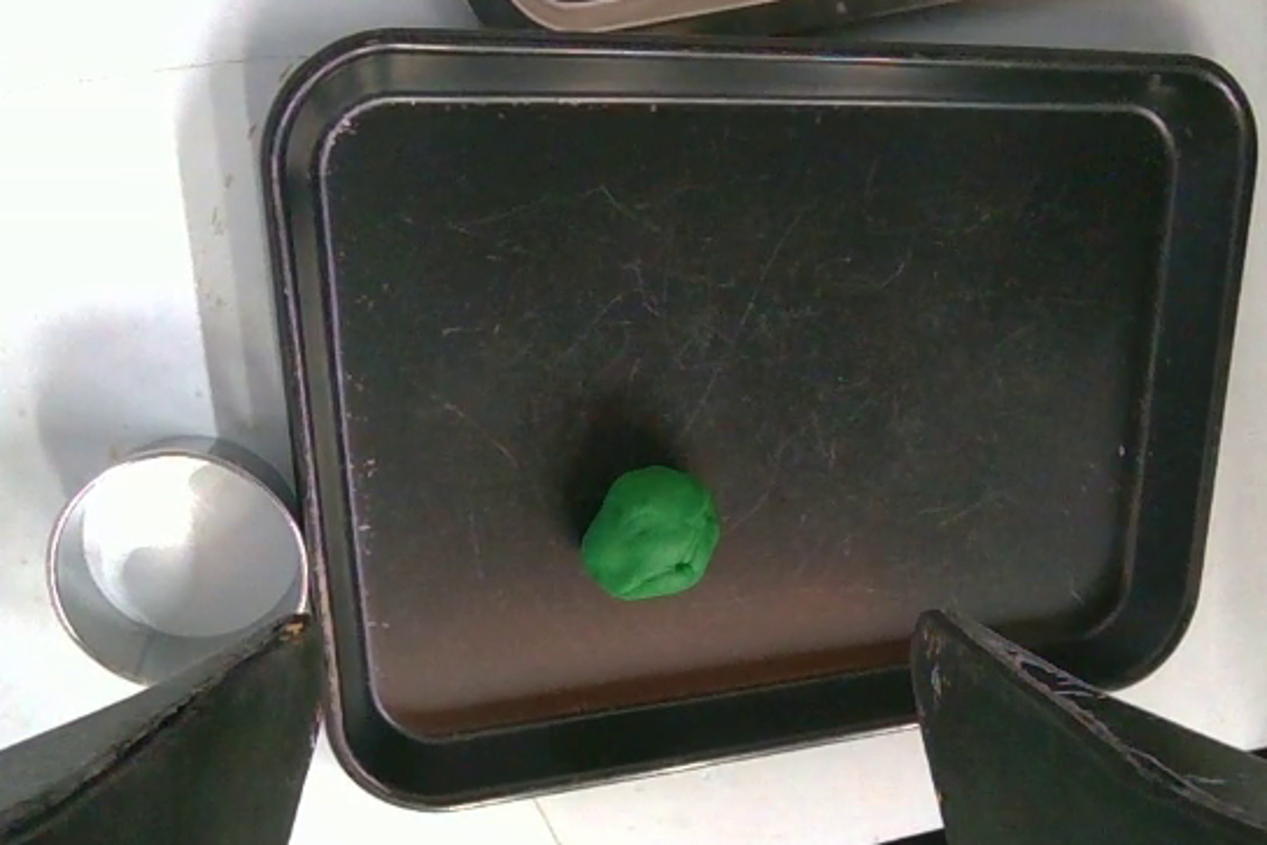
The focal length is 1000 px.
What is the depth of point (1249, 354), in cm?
41.4
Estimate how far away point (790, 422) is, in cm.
36.1
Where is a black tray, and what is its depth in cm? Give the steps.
Position in the image: (832, 275)
Opposite edges: (758, 45), (758, 748)
Size in the image = 748 − 45 = 703 px
Real size ≈ 24.1 cm
Depth = focal length × real size / size in the image = 1000 × 24.1 / 703 = 34.3 cm
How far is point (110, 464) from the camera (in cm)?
29.5
